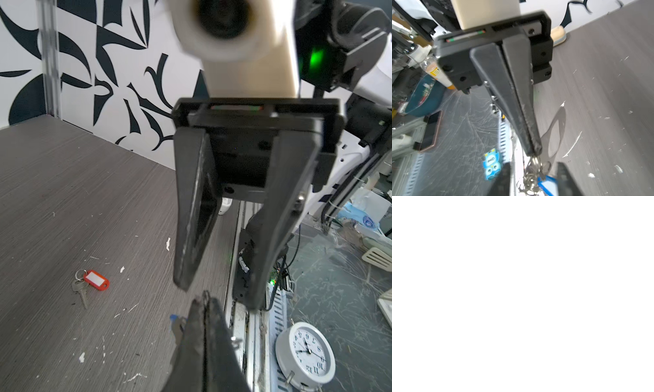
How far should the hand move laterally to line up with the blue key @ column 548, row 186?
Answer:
Right 0.4 in
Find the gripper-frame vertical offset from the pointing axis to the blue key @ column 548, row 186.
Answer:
Down 0.6 in
